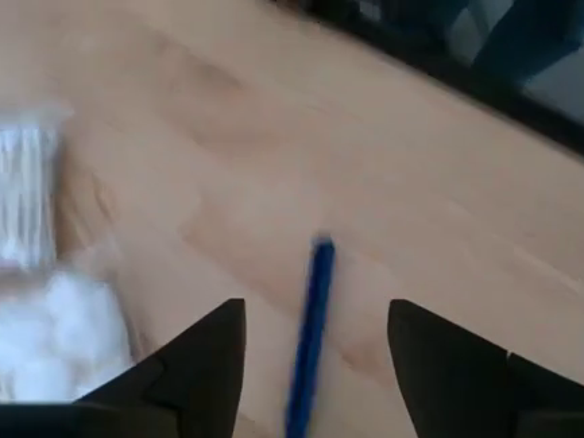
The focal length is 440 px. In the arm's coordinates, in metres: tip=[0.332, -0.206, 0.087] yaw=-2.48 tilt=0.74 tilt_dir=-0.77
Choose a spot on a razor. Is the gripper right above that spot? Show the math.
Razor: at (305, 342)
Going straight down, the gripper lands at: (330, 366)
Error right in the image ~ -0.010 m
Error up in the image ~ 0.009 m
Image right, in the arm's axes = (cos(yaw), sin(yaw)) = (cos(-2.48), sin(-2.48)) = (-0.789, -0.614)
Image up, in the arm's axes = (-sin(yaw), cos(yaw)) = (0.614, -0.789)
Move = error right * image right + error up * image up = -0.010 * (-0.789, -0.614) + 0.009 * (0.614, -0.789) = (0.013, -0.001) m
Goal = tip + move = (0.332, -0.206) + (0.013, -0.001) = (0.345, -0.207) m
Length of the move = sqrt(0.013**2 + (-0.001)**2) = 0.013 m
Lined up (within 0.02 m)? 0.013 < 0.02, so yes
